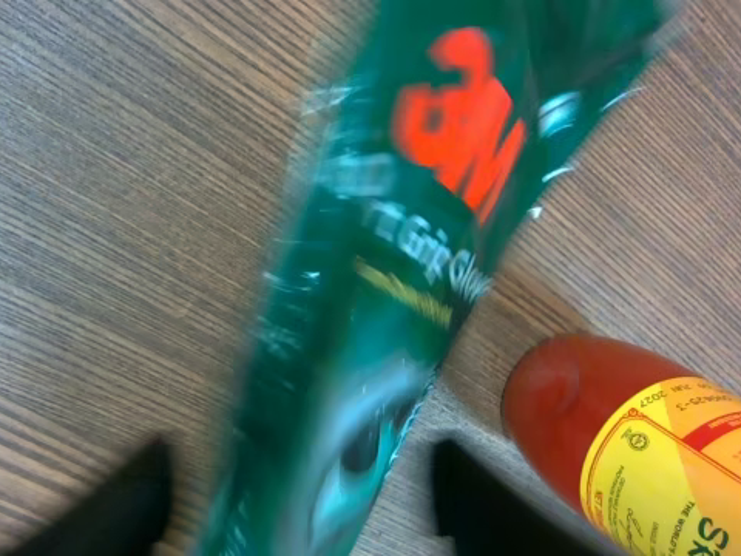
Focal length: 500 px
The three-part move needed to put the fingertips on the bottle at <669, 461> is 10.0 centimetres to the right, 3.2 centimetres down and 3.0 centimetres forward.
